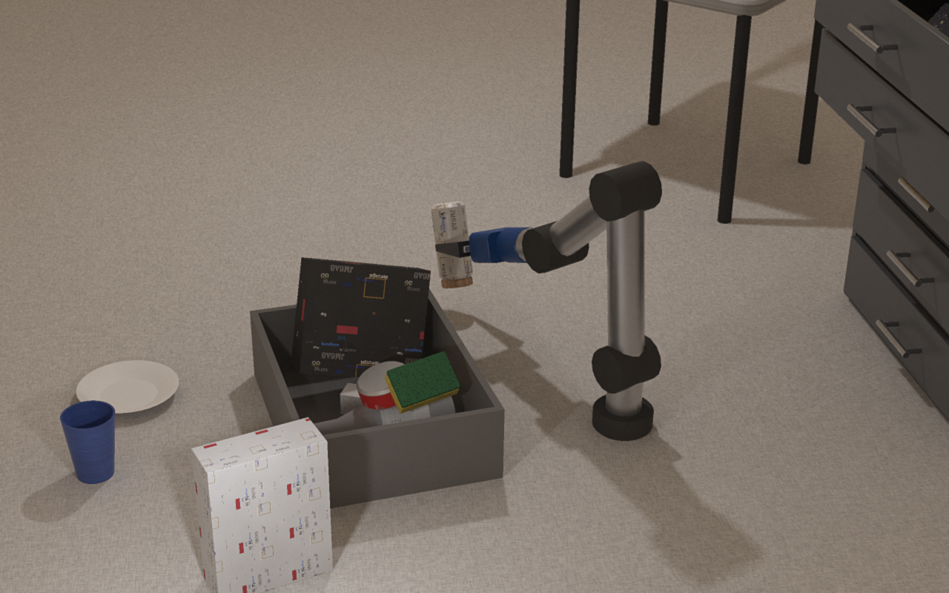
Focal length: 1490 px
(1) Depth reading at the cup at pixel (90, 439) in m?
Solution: 2.14m.
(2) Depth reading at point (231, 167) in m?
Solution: 3.22m.
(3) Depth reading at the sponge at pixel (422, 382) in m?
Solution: 2.21m.
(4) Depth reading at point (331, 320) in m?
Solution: 2.34m.
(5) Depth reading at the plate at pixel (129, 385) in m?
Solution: 2.43m.
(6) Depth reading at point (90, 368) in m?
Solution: 2.48m.
